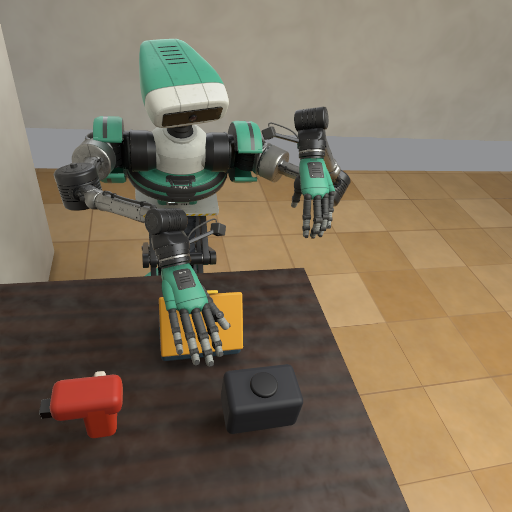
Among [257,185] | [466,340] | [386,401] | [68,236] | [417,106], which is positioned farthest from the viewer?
[417,106]

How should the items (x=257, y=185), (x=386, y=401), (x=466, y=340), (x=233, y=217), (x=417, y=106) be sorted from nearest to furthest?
(x=386, y=401), (x=466, y=340), (x=233, y=217), (x=257, y=185), (x=417, y=106)

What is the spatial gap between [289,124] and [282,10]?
0.953m

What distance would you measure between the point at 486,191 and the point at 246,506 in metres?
3.690

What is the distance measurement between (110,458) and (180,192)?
0.781m

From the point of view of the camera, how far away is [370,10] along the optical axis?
3.417 m

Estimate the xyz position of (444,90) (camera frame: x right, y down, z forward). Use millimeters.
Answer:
(1813, -1592, 4045)

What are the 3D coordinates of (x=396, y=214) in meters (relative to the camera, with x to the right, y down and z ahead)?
(1.065, -0.314, 3.186)

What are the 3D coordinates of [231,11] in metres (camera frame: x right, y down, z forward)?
(-0.187, -1.864, 3.206)

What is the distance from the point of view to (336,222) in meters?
3.000

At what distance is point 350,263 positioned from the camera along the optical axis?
105.24 inches

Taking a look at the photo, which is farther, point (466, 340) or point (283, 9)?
point (283, 9)

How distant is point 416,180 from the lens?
3647 millimetres

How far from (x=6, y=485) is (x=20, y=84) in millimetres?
3334

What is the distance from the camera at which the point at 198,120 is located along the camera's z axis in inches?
44.73

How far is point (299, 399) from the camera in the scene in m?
0.769

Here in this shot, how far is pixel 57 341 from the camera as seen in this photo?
950 mm

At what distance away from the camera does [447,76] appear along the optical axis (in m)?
3.953

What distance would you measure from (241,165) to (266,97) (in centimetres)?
262.7

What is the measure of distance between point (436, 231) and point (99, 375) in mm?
2859

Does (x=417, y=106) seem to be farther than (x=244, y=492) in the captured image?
Yes

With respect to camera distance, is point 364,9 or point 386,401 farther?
point 364,9

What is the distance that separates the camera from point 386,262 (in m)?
2.729
